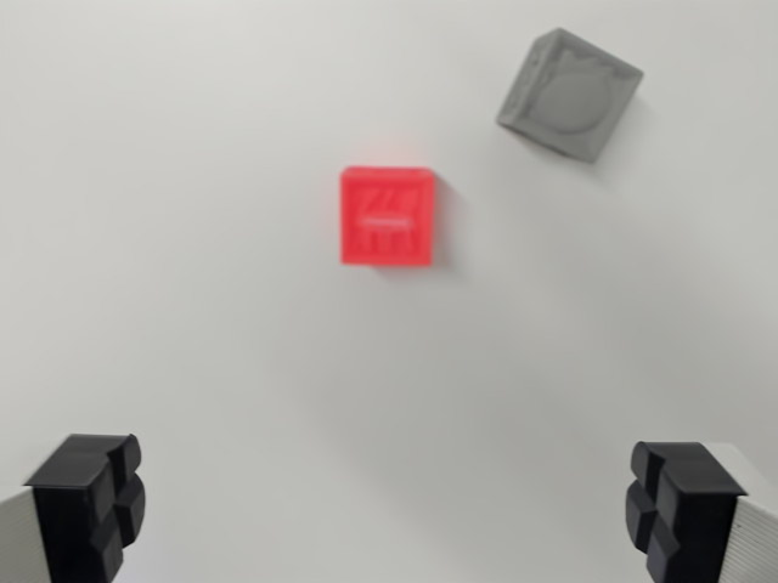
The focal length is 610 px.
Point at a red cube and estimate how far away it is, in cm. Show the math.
Location: (387, 203)
Edges: (388, 168), (388, 265)
Apparent size = 265 - 168 = 97 px
Real size ≈ 5.7 cm
Distance from the camera = focal length * real size / apparent size = 610 * 5.7 / 97 = 35.8 cm
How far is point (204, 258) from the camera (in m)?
0.41
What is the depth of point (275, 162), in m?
0.40
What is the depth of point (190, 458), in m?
0.45
